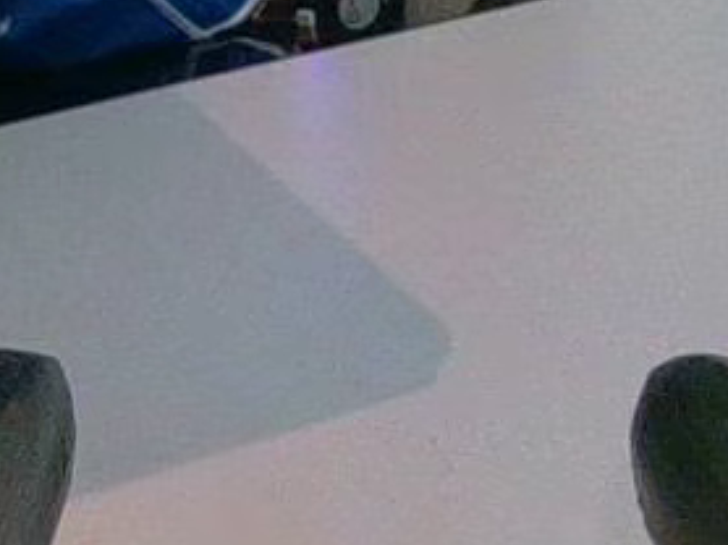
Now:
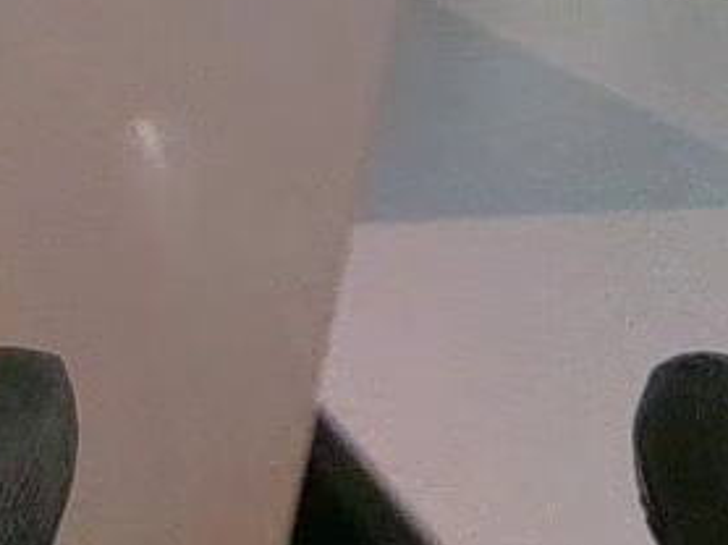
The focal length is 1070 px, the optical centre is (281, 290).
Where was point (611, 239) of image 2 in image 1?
[70, 534]
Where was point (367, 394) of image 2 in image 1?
out of view
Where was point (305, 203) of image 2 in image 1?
out of view
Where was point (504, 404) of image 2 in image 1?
out of view
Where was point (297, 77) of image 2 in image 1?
out of view
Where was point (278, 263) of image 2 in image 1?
out of view
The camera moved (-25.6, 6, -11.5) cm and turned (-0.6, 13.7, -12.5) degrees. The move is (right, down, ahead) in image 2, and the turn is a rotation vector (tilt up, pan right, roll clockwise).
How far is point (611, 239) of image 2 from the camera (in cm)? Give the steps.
In image 1: (70, 534)
Lens distortion: small
Corrected for the turn = (70, 534) rotated by (0.6, -13.7, 12.5) degrees = (-265, 458)
Shift in x = -265 - 611 = -876 px
Pixels from centre = -265 - 281 = -546 px
Depth = (focal length * move right - pixels from centre * move ahead) / shift = (1070 * (-25.6) - (-546) * (-11.5)) / (-876) = (-27392 - 6279) / (-876) = -33671 / (-876) = 38.4 cm
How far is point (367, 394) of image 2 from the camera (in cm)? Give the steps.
In image 1: out of view, so can't triangulate
Estimated depth ≈ 26.8 cm
